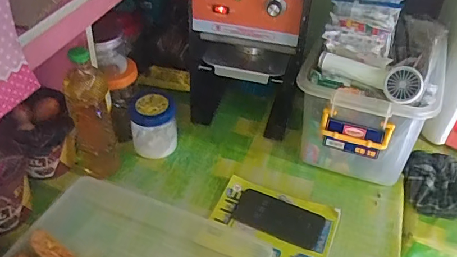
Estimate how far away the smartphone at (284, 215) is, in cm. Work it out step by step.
Edges: (238, 203), (320, 235)
True span parallel to the image plane ~ 15.7 cm
Span in pixels = sqrt((320 - 238)**2 + (235 - 203)**2) = 88 px
Focal length ~ 420 px
Distance = focal length * true span / span in pixels = 420 * 15.7 / 88 = 74.9 cm
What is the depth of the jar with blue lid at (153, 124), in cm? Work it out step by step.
Edges: (153, 88), (153, 159)
True span parallel to the image plane ~ 14.2 cm
Span in pixels = 159 - 88 = 71 px
Distance = focal length * true span / span in pixels = 420 * 14.2 / 71 = 84.0 cm
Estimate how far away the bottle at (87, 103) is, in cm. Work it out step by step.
Edges: (78, 46), (102, 178)
True span parallel to the image plane ~ 23.7 cm
Span in pixels = sqrt((102 - 78)**2 + (178 - 46)**2) = 134 px
Distance = focal length * true span / span in pixels = 420 * 23.7 / 134 = 74.3 cm
